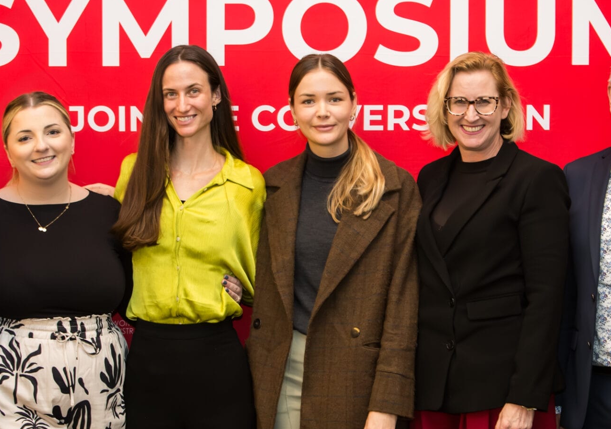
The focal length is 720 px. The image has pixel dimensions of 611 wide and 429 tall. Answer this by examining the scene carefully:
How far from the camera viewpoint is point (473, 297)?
8.25 ft

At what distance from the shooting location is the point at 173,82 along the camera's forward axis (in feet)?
9.52

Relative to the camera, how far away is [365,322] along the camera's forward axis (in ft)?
8.55

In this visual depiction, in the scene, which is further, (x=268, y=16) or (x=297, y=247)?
(x=268, y=16)

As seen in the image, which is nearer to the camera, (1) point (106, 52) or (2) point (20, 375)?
(2) point (20, 375)

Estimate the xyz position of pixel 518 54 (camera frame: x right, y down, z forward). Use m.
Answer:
(1.03, -0.77, 3.52)

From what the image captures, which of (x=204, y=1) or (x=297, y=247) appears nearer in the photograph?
(x=297, y=247)

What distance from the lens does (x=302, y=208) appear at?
279 centimetres

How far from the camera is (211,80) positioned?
9.80 feet

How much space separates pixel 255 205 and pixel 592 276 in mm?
1311

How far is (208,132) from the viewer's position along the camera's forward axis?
3026 mm

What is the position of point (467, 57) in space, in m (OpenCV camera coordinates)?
(0.60, -0.58, 2.69)

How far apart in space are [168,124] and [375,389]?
1.35 meters

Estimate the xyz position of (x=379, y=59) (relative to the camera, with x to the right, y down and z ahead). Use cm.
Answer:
(36, -76, 355)

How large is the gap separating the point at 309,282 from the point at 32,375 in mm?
1056

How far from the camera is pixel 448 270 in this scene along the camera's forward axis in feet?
8.37

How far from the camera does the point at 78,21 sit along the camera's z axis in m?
3.61

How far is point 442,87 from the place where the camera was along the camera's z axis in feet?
8.94

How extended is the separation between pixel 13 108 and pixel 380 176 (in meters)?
1.46

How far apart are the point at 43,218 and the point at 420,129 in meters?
1.79

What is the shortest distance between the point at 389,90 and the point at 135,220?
1.46m
